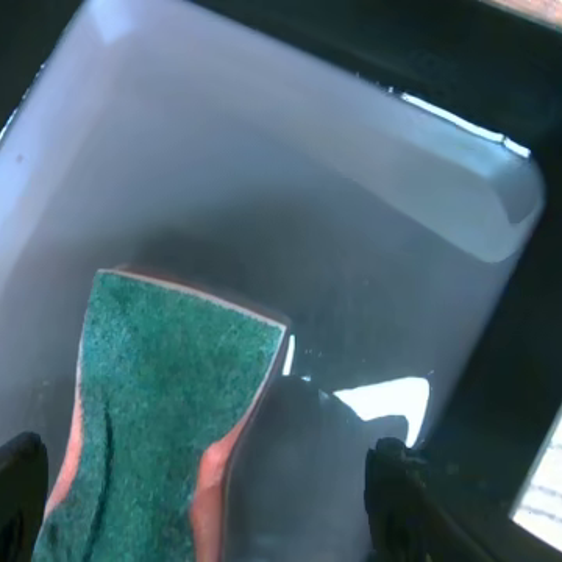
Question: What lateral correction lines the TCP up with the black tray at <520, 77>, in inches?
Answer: Right: 3.4 in.

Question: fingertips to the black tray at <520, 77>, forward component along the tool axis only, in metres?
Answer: 0.078 m.

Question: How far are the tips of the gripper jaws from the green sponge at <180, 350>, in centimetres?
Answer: 4.3 cm.

